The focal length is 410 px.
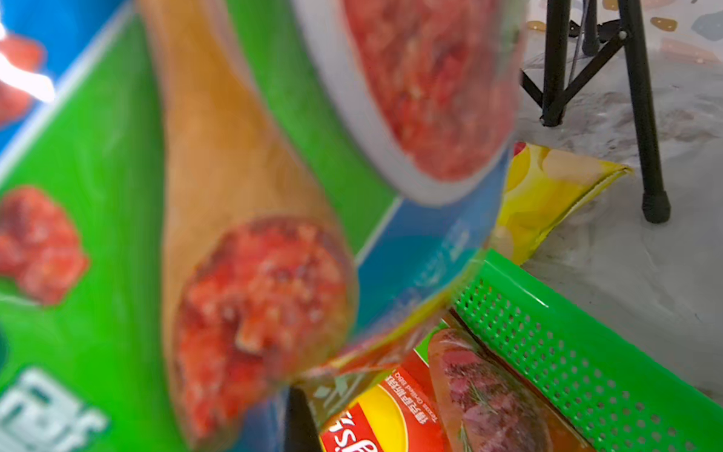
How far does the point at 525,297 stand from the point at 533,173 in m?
0.127

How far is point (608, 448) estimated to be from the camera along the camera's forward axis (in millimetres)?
305

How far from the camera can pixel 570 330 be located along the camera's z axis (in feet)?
0.945

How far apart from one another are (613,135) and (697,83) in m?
0.110

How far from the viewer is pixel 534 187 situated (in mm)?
386

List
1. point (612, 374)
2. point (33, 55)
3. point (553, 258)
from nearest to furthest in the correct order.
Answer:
point (33, 55) < point (612, 374) < point (553, 258)

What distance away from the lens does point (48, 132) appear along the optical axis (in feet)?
0.133

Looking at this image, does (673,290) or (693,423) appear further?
(673,290)

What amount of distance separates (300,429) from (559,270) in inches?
15.05

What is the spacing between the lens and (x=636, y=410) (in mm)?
275

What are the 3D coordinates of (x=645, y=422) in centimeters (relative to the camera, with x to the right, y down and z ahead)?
(15.1, 9.8, 27.4)

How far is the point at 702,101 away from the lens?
0.493 metres

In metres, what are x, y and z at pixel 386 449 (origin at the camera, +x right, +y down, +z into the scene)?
(0.012, 0.129, 0.278)

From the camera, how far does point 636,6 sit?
0.341 metres

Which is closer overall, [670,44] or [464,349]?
[464,349]

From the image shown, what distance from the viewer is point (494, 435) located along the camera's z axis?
0.288 m

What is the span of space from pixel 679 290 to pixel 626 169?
0.314ft

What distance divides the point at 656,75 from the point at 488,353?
40.3 cm

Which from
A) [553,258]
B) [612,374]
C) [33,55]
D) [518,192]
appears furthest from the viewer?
[553,258]

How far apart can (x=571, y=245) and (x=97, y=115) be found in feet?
1.447

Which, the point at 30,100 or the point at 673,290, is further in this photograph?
the point at 673,290

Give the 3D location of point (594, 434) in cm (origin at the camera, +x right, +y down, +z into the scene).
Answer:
(14.2, 12.1, 30.9)

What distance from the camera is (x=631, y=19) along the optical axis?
34.4 cm
